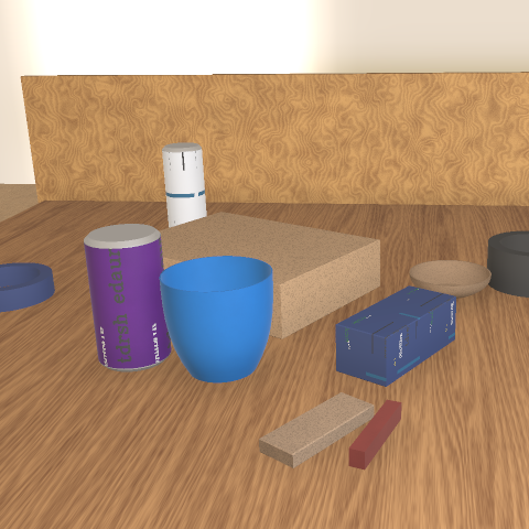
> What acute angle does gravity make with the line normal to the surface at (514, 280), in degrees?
90
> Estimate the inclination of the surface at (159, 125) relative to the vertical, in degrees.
0
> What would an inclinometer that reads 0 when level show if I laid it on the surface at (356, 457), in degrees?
90
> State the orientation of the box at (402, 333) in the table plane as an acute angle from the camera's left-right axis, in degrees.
48
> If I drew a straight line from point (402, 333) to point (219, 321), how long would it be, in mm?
156
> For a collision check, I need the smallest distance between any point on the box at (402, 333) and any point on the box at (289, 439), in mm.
46
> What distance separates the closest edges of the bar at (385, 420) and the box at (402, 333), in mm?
48
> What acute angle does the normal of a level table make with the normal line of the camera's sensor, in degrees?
72
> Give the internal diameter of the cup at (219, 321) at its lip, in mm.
95
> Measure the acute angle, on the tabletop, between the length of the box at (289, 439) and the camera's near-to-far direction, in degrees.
47
